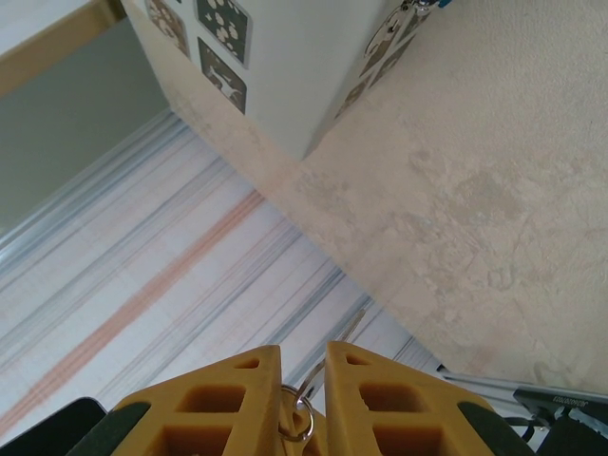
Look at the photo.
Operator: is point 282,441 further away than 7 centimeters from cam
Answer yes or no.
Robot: yes
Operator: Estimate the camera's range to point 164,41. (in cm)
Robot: 50.2 centimeters
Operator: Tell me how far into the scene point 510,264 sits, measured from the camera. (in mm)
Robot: 292 millimeters
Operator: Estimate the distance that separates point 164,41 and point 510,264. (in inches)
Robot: 19.4 inches
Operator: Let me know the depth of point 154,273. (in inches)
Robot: 27.9 inches
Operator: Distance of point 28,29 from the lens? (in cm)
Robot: 54.3 centimeters
